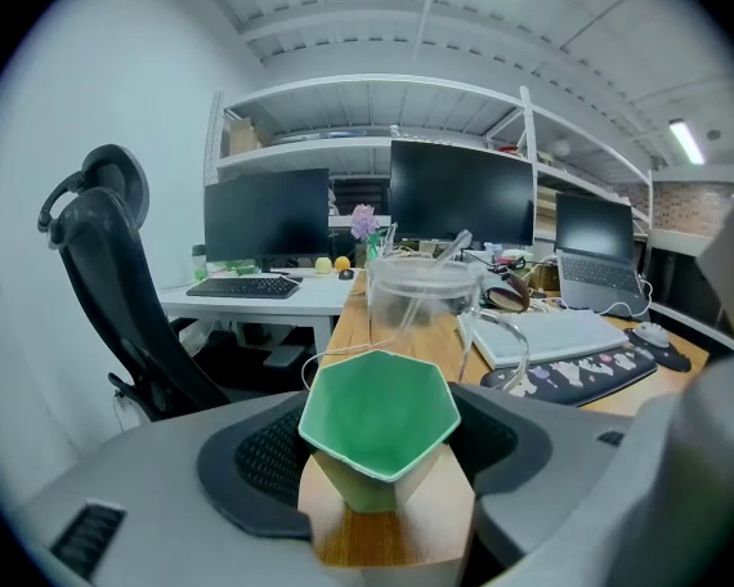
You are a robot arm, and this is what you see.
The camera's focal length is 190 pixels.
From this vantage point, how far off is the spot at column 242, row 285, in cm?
Its depth is about 60.1 cm.
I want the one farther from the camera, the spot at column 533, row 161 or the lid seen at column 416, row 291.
Farther: the spot at column 533, row 161
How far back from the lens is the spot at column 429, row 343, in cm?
Close to 13.5 cm.
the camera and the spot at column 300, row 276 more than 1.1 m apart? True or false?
false
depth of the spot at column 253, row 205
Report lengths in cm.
Looks like 70.3 cm.
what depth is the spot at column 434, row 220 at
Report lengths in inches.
It's about 25.3 in away.
